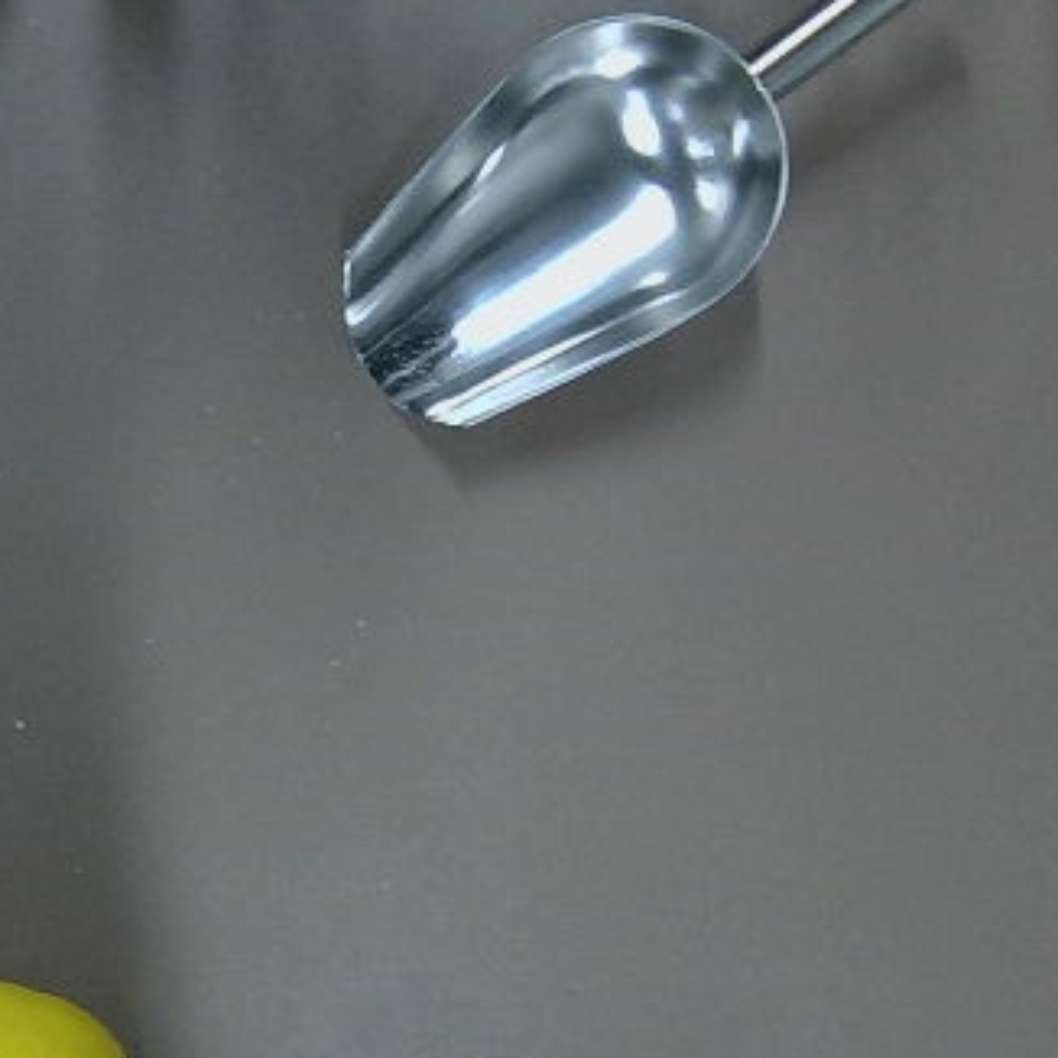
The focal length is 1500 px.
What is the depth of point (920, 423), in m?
0.495
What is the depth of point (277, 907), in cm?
48.9
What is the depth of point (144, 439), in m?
0.499
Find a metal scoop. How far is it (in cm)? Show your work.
Pixel: (602, 199)
Endpoints: (581, 26), (778, 223)
Apparent size = √((778 - 581)² + (223 - 26)²) = 279 px
Real size ≈ 8.7 cm
Depth = focal length × real size / apparent size = 1500 × 8.7 / 279 = 46.8 cm
